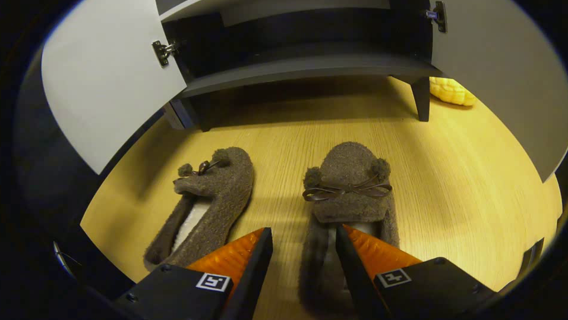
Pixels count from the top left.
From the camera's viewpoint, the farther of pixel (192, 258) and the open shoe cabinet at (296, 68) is the open shoe cabinet at (296, 68).
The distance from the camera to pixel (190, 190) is 18.8 centimeters.
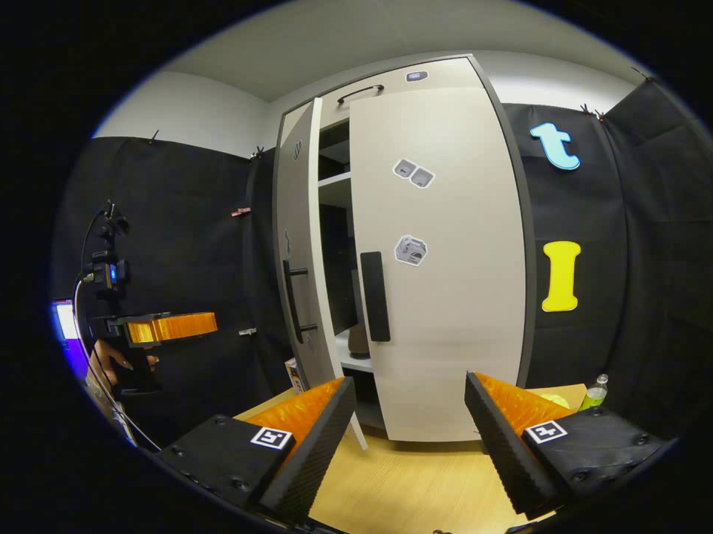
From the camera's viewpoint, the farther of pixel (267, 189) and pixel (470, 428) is pixel (267, 189).
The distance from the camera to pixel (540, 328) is 77.6 centimeters.
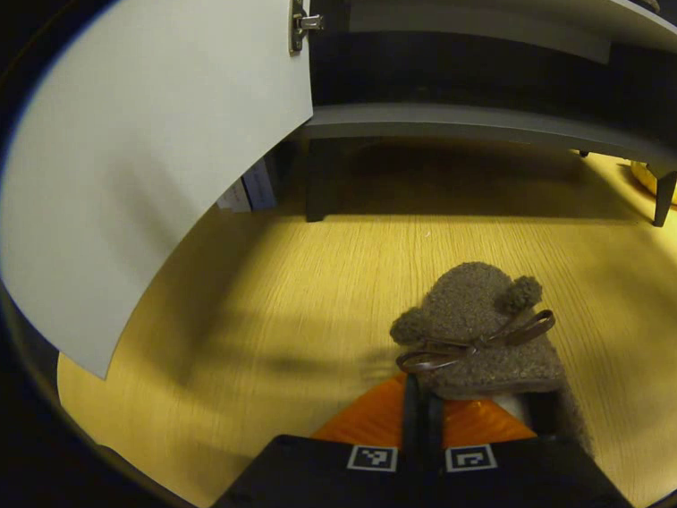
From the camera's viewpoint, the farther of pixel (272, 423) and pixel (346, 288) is pixel (346, 288).
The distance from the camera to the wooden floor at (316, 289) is 24.6 centimeters.
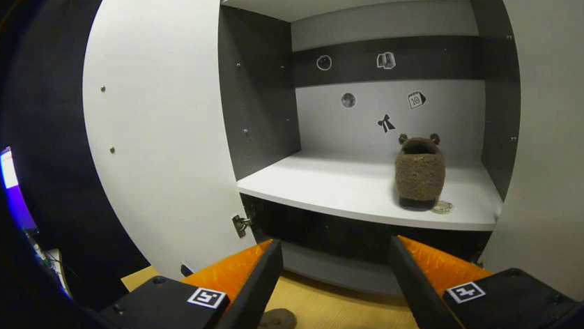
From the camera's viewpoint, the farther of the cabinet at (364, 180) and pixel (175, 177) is the cabinet at (364, 180).
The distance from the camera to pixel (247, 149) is 49.1 centimeters.
